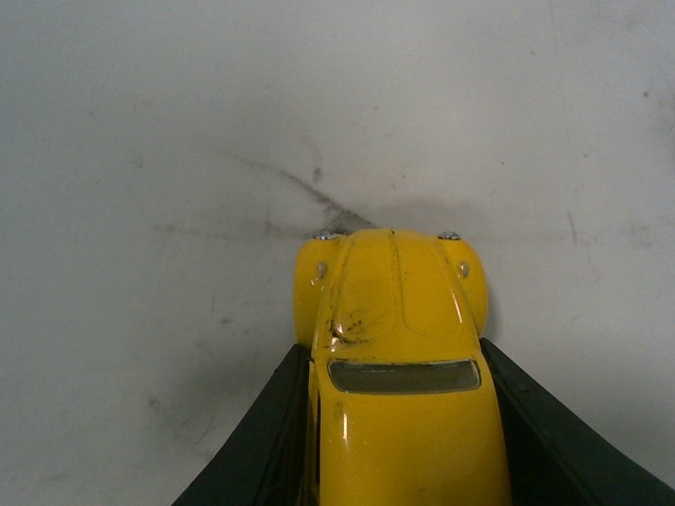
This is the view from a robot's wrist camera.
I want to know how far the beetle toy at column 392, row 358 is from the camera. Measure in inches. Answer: 3.2 inches
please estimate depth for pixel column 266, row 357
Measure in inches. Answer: 4.2 inches
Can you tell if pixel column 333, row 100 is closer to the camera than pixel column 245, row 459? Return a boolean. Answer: False
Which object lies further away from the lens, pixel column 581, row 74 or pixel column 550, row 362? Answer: Pixel column 581, row 74
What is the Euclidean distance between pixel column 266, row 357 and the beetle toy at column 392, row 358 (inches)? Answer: 1.6 inches
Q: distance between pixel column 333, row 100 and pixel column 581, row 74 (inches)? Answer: 3.7 inches
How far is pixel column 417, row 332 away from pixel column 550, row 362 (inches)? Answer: 2.3 inches
